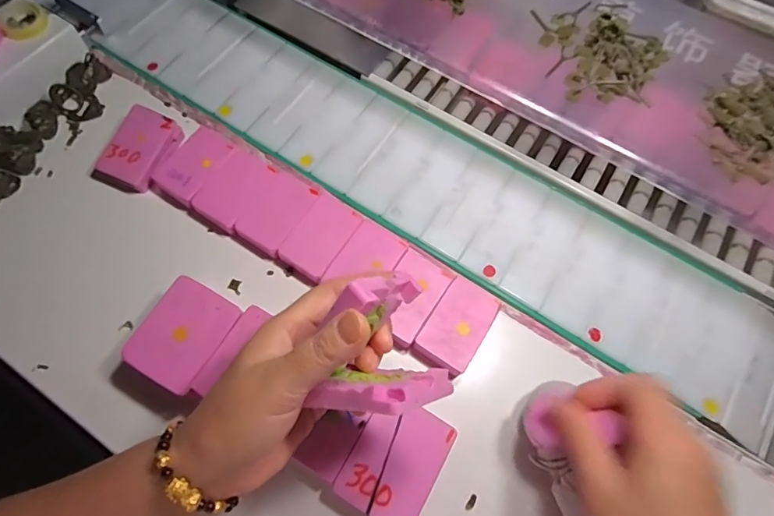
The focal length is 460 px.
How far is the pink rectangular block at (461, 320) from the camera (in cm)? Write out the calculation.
Edges: (481, 288), (433, 364)
Actual size ≈ 7.1 cm
Size in the image = √((481 - 433)² + (364 - 288)²) = 90 px
Depth = focal length × actual size / size in the image = 460 × 7.1 / 90 = 36.3 cm
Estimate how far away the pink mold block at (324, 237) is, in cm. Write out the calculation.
Edges: (343, 202), (294, 270)
Actual size ≈ 7.0 cm
Size in the image = √((343 - 294)² + (270 - 202)²) = 84 px
Depth = focal length × actual size / size in the image = 460 × 7.0 / 84 = 38.3 cm
